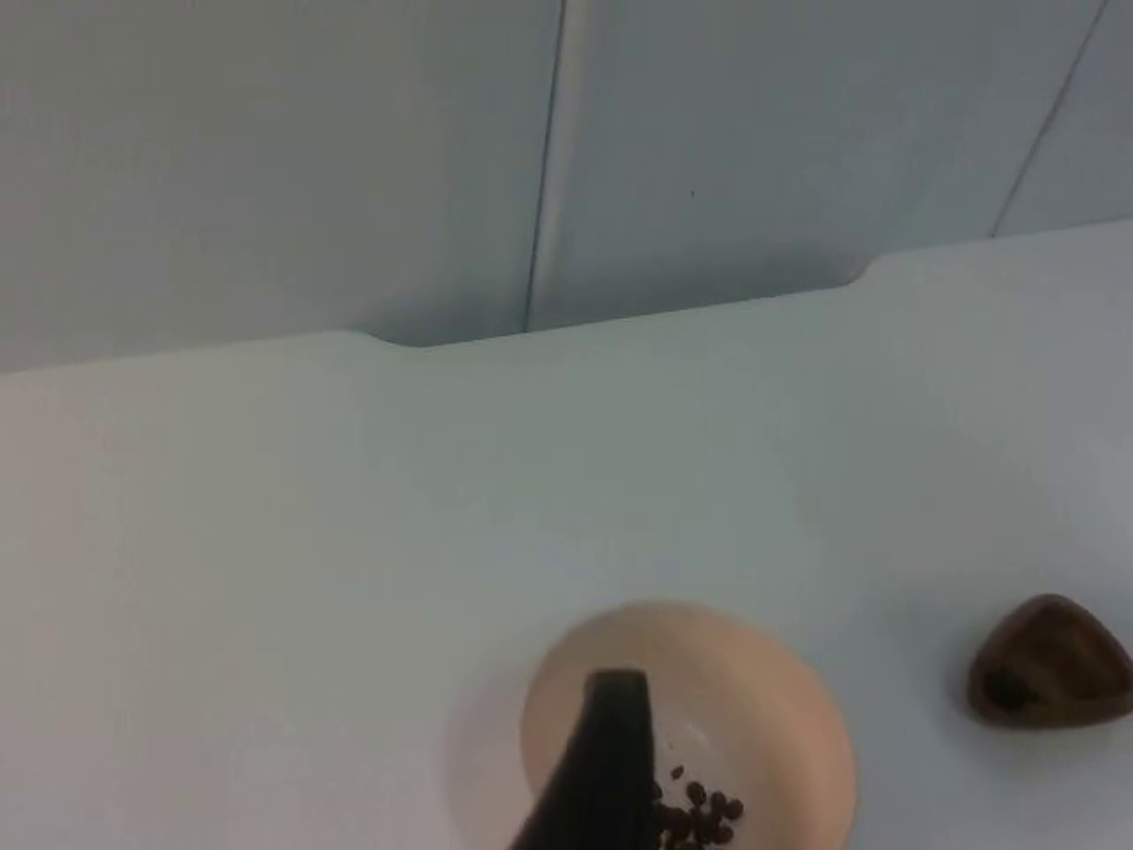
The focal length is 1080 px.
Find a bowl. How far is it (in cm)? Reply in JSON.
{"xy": [746, 716], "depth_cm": 52.9}
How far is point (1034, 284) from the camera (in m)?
0.858
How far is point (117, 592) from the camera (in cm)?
55.5
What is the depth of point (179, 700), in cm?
51.8
